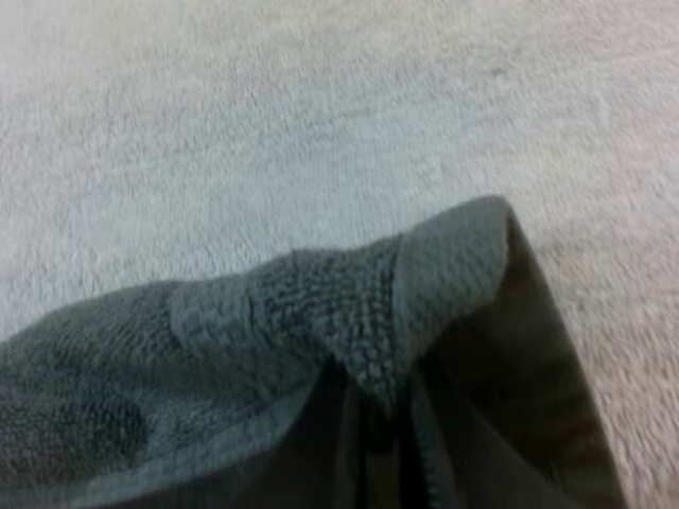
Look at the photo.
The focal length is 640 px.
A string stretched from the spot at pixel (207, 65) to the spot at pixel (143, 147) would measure 0.051 meters.
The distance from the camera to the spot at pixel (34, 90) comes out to 0.350 meters.
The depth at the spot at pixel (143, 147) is 0.311 meters.
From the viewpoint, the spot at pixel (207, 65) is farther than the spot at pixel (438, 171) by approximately 0.060 meters.
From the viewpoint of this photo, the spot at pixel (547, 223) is 0.235 meters away.
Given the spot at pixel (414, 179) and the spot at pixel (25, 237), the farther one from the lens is the spot at pixel (25, 237).
